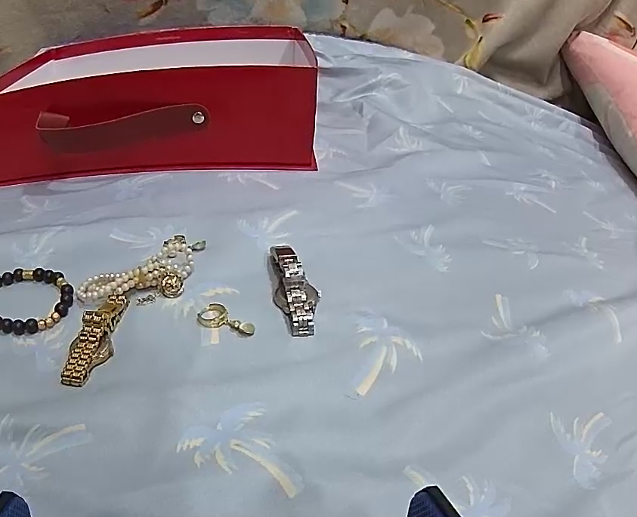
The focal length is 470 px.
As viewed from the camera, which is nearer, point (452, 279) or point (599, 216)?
point (452, 279)

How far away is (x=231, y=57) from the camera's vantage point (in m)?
0.558

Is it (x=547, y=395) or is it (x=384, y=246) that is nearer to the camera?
(x=547, y=395)

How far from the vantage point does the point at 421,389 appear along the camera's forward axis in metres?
0.214

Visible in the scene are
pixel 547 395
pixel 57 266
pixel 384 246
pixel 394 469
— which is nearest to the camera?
pixel 394 469

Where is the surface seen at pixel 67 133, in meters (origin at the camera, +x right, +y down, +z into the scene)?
(-0.188, -0.109, 0.324)

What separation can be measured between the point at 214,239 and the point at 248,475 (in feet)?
0.558

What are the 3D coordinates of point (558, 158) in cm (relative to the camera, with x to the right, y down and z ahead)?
(31.8, -14.6, 55.4)

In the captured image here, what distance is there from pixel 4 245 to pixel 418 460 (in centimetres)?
30.0

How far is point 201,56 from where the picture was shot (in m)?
0.549

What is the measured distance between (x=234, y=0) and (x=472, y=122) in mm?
384

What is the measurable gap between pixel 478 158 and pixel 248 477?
419 mm

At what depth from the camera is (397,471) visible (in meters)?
0.176

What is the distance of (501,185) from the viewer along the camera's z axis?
433mm

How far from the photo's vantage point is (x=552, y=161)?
537 mm

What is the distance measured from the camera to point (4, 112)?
12.79 inches

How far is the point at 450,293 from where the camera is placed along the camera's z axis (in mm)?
279

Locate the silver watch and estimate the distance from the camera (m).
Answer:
(296, 302), 0.246 m
